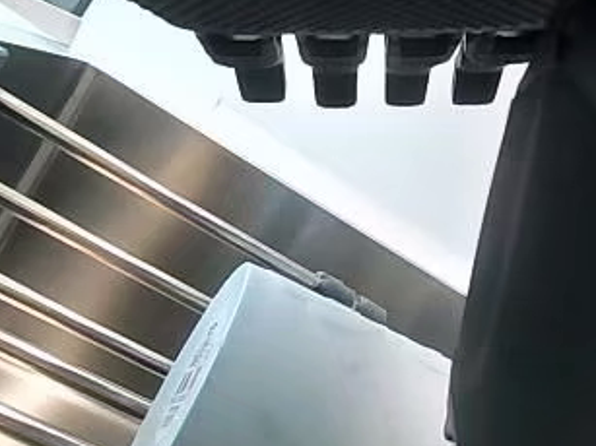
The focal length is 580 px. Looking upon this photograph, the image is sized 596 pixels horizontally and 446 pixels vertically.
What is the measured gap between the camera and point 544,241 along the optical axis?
5.5cm

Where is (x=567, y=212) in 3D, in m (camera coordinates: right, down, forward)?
(0.026, -0.001, 0.052)

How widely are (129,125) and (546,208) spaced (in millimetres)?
339

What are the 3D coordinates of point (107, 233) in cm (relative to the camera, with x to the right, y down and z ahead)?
(-11.2, 0.6, 35.8)

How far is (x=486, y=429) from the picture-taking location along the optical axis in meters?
0.067

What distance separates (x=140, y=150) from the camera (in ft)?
1.194

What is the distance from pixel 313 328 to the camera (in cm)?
14.3

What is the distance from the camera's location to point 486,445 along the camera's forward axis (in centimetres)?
6.7

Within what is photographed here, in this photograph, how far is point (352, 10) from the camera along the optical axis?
0.066 m

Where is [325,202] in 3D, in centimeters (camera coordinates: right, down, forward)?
(1.9, -1.4, 38.3)

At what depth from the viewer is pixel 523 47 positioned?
93 millimetres

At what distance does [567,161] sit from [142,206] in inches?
13.08

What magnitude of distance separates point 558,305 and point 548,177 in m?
0.013

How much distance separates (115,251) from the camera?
358 mm

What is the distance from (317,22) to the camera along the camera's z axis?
2.80 inches
